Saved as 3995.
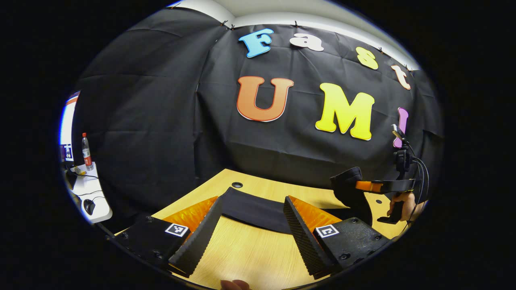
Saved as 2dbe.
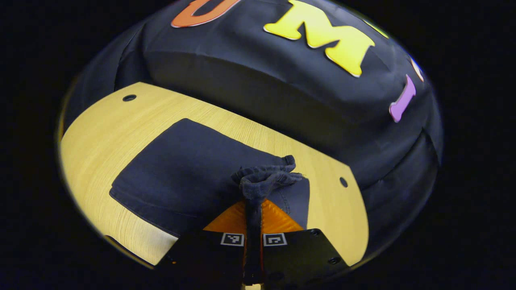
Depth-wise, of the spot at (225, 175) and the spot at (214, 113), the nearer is the spot at (225, 175).
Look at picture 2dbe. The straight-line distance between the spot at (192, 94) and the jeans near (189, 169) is 33cm.
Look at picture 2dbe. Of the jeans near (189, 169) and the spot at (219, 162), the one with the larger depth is the spot at (219, 162).
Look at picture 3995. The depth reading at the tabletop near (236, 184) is 51cm.
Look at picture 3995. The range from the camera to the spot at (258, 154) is 63cm.
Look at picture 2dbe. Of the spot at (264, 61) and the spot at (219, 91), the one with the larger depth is the spot at (219, 91).
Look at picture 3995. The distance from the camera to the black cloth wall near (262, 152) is 62cm.
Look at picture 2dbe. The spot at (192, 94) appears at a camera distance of 36cm.
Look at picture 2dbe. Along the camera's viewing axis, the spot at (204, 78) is 32cm out.
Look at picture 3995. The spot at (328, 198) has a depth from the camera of 48cm.
